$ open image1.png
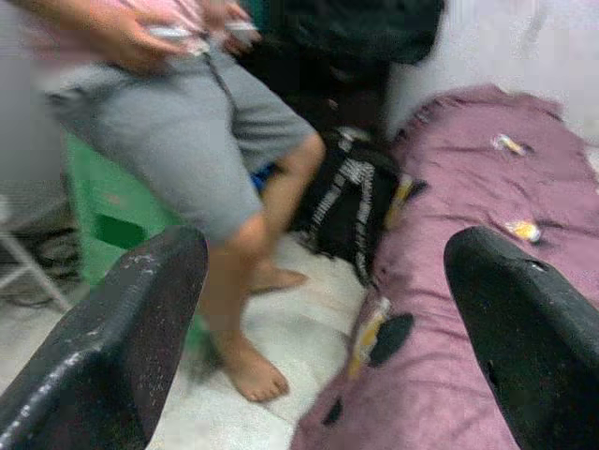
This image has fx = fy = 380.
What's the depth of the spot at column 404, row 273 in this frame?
671 millimetres.
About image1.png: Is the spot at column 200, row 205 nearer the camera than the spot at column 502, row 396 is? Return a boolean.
False
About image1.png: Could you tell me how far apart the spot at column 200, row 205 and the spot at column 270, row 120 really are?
350 millimetres.
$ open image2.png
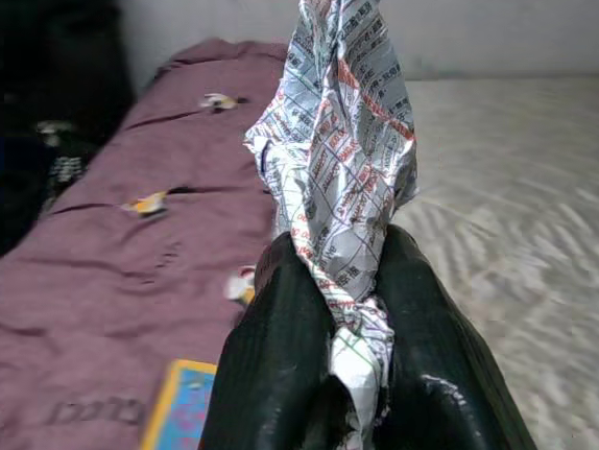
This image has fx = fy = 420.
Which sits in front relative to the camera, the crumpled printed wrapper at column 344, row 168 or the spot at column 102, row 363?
The crumpled printed wrapper at column 344, row 168.
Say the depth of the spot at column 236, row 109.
1101 millimetres.
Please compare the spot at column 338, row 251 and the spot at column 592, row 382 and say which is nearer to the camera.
The spot at column 338, row 251.
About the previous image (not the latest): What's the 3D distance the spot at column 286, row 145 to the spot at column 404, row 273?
420 millimetres.
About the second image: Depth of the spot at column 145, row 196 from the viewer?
801 millimetres.
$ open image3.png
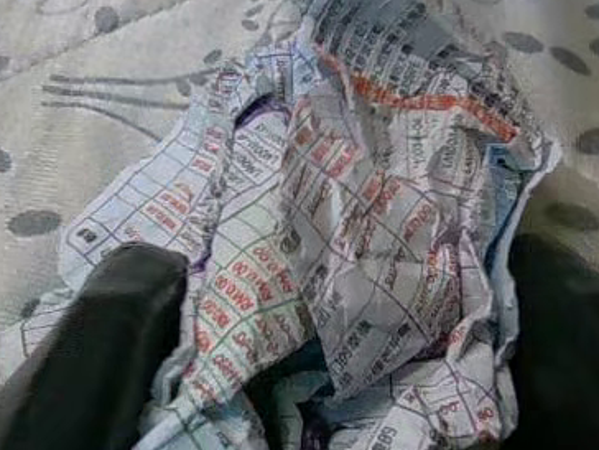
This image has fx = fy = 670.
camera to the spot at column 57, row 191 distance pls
112 millimetres.
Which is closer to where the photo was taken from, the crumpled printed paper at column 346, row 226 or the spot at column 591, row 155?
The crumpled printed paper at column 346, row 226.
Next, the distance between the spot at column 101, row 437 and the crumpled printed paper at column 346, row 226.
35 millimetres.
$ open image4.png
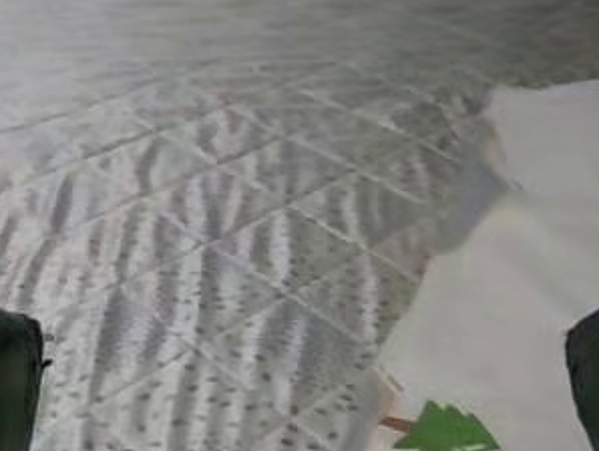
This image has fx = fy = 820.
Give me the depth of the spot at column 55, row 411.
546 millimetres.
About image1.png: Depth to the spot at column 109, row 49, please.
602 millimetres.
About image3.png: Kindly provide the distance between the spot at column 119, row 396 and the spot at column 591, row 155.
87 millimetres.
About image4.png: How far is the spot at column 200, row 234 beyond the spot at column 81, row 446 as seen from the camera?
192 millimetres.
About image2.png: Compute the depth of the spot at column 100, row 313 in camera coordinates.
560 millimetres.
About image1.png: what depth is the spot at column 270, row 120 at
884 millimetres.
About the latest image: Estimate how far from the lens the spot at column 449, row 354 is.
436 millimetres.
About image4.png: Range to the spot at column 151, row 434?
536 millimetres.
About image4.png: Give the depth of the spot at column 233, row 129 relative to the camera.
862 millimetres.
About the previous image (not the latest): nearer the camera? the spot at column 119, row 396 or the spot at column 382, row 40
The spot at column 119, row 396.
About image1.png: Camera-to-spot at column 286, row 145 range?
906 millimetres.
